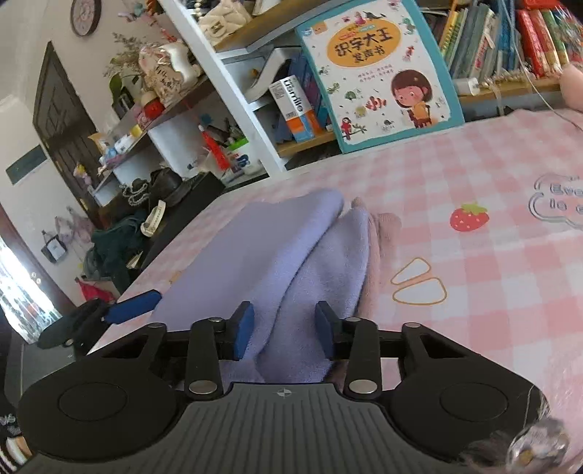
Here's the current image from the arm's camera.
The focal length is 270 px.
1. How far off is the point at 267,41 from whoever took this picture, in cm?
50.6
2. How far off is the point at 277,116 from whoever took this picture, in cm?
61.0
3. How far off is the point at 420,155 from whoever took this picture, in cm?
33.3
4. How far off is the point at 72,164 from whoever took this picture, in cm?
165.8
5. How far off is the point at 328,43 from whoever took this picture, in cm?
40.0
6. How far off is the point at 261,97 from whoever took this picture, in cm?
56.3
